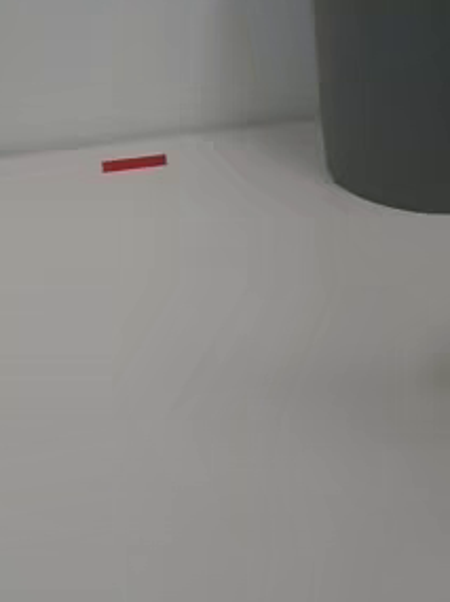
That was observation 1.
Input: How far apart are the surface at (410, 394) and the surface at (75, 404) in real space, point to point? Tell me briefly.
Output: Looks like 15.3 centimeters.
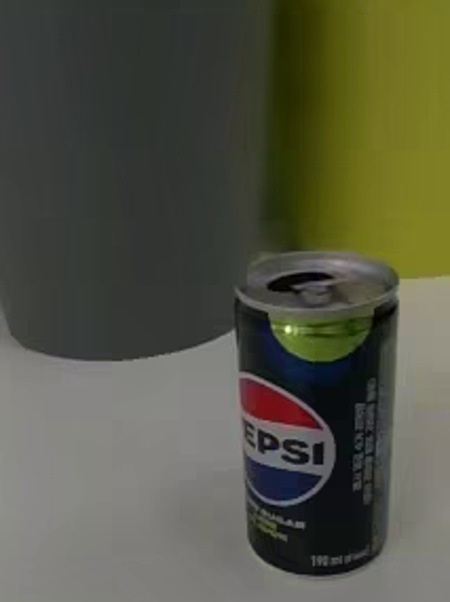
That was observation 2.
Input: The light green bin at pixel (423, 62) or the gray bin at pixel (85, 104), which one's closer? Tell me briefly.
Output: Closer: the gray bin
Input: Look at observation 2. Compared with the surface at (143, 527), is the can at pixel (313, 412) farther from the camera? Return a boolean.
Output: False
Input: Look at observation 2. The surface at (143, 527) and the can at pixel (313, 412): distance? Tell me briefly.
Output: approx 10.2 centimeters
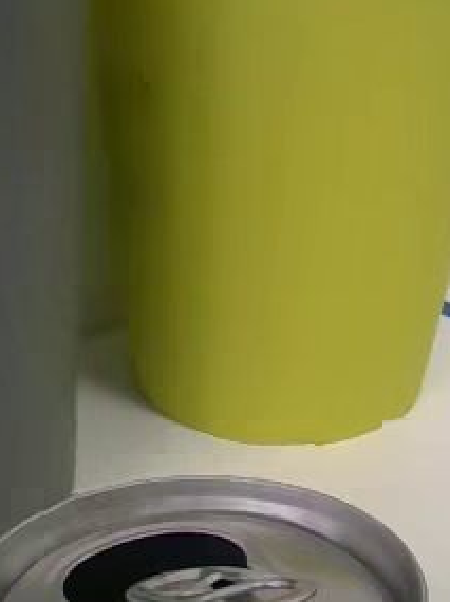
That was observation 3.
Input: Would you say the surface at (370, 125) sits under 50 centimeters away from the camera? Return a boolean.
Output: True
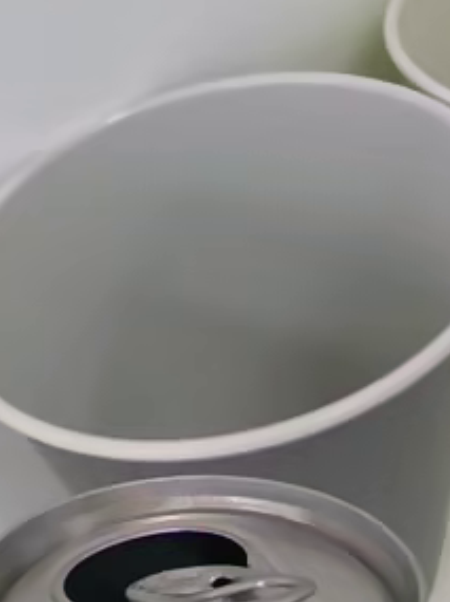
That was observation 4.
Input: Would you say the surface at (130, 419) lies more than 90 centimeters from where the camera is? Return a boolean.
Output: False
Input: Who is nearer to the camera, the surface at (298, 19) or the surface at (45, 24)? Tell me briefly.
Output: Closer: the surface at (45, 24)
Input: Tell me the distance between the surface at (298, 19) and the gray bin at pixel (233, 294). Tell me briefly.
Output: Just about 13.2 centimeters.
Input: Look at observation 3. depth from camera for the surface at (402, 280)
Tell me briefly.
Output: It's roughly 37.4 centimeters from the lens.
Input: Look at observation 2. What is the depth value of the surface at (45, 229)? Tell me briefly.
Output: Estimated at 44.3 centimeters.
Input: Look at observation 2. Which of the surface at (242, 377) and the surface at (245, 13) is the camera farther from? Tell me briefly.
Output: The more distant is the surface at (245, 13).
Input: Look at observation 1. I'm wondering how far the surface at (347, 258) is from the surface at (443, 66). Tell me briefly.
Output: It comes to 11.3 centimeters.
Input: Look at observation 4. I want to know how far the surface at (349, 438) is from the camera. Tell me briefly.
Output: 24.9 centimeters, roughly.
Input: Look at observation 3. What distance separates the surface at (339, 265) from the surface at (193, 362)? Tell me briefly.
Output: Roughly 8.3 centimeters.
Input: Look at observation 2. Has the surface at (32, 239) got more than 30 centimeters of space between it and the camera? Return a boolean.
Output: True
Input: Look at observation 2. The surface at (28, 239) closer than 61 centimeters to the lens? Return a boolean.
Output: True
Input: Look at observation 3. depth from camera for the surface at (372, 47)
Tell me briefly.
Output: 31.6 centimeters or so.
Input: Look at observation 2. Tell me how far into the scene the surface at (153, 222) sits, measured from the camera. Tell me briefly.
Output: Approximately 44.2 centimeters.
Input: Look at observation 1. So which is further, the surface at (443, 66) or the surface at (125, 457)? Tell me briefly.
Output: The surface at (443, 66).
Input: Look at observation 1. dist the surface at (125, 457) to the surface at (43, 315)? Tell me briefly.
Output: Around 13.0 centimeters.
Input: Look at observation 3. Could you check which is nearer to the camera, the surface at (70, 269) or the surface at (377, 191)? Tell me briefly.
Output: The surface at (70, 269), I think.
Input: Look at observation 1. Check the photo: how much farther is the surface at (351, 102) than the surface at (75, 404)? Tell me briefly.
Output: It's 13.8 centimeters farther away.
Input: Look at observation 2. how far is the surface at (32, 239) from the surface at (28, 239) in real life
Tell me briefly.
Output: 0.3 centimeters or so.
